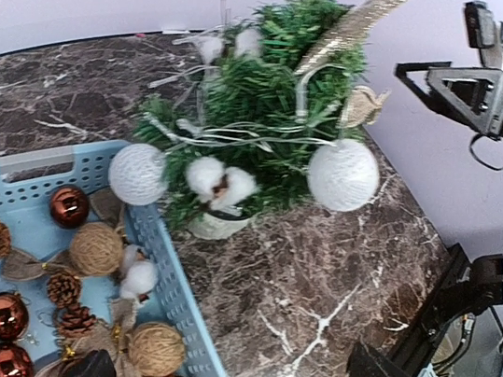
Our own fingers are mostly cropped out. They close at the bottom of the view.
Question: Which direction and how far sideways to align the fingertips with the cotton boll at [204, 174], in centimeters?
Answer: From here, 1.7 cm left.

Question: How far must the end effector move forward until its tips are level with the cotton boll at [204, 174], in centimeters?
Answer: 14.8 cm.

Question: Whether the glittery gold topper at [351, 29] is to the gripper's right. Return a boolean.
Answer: True

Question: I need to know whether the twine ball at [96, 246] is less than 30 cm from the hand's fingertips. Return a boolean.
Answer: True

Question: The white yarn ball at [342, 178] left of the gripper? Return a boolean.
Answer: False

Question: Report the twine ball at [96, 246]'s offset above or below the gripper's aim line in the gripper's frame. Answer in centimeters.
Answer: You'd move 6.8 cm down.

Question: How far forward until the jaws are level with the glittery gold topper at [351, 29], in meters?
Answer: 0.127 m from the fingertips.

